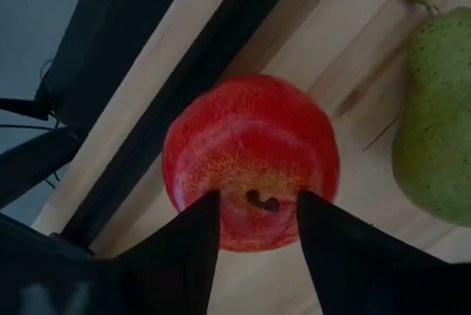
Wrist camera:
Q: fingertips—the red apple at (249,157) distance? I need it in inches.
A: 0.8 in
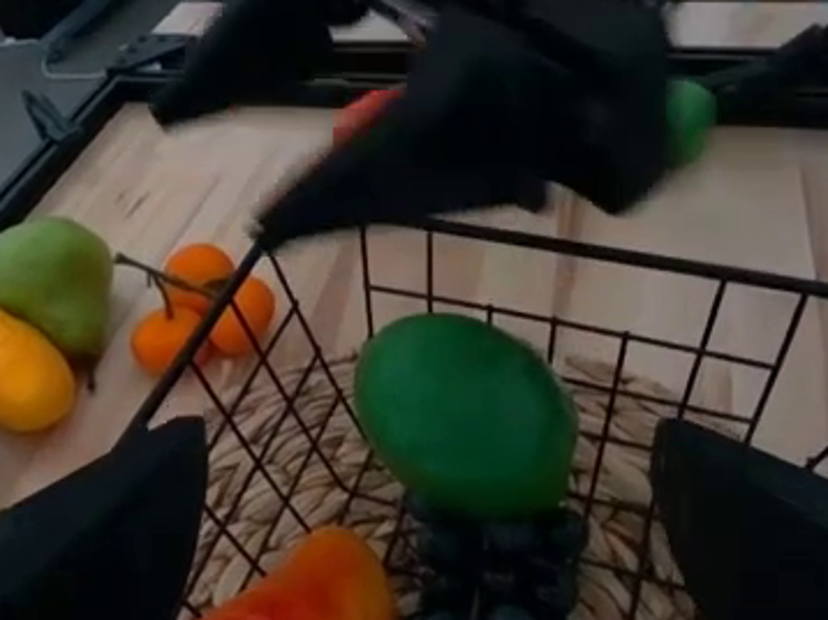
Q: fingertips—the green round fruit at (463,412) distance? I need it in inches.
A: 4.6 in
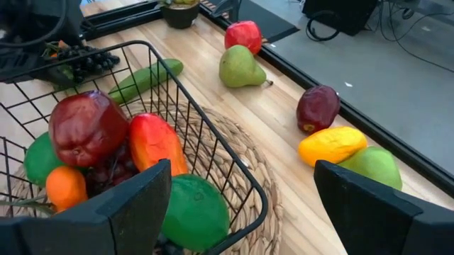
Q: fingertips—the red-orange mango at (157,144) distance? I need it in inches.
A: 7.2 in
